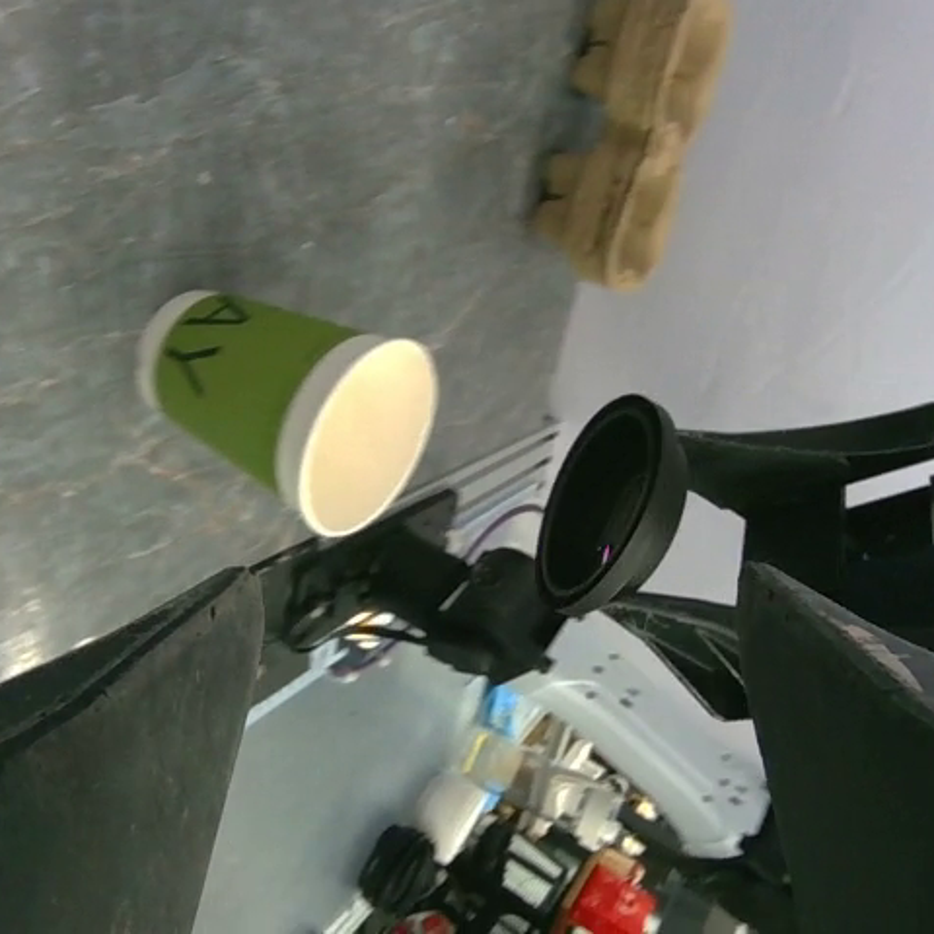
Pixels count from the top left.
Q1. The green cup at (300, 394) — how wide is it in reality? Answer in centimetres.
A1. 7.1 centimetres.

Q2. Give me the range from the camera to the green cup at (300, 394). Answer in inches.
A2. 12.6 inches.

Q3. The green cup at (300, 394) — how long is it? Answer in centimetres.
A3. 12.7 centimetres.

